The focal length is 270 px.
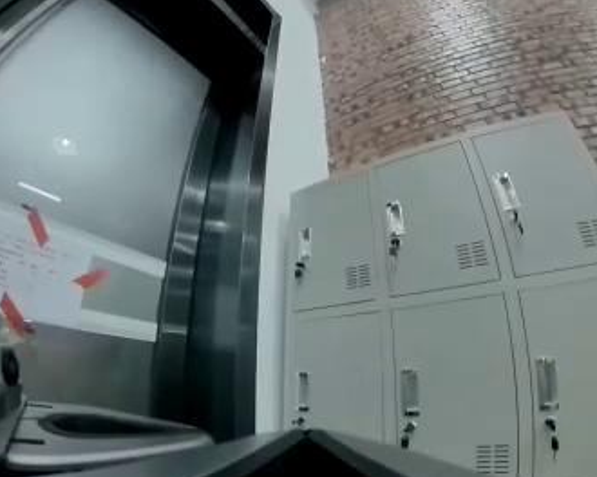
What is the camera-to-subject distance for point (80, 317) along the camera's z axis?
0.53 m

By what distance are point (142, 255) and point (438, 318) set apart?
781 millimetres

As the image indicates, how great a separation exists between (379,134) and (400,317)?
3.692 feet

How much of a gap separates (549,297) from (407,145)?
1.03 meters

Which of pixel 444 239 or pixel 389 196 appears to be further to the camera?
pixel 389 196

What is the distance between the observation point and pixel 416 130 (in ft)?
4.26

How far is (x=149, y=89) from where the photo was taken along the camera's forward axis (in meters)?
0.90

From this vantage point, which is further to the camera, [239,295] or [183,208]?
[183,208]

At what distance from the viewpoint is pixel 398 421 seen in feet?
1.59

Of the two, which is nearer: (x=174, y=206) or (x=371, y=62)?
(x=174, y=206)

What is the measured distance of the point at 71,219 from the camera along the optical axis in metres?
0.59

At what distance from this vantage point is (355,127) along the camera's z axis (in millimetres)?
1541

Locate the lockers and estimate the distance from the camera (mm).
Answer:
(460, 326), 510 mm

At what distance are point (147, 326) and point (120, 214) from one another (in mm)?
316

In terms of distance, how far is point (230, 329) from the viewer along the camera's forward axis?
646mm

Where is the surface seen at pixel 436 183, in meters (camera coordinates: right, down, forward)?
(0.366, -0.159, 0.693)

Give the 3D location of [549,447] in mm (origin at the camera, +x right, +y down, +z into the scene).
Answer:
(477, 367, 296)

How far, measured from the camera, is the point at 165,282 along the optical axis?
2.434 feet
